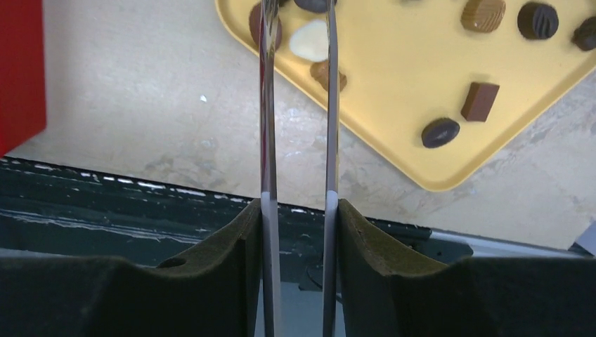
Where should a text box go to avoid covering the red box at (23,94), left or right? Return JSON.
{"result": "right"}
Scanning sideways across the image, starting from which edge, left or right, would the brown square block at (476,108) turn up later? Return JSON.
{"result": "left"}
After exchanging the two side halves of this picture, would the right half contain the brown square block at (476,108)? Return JSON.
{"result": "no"}
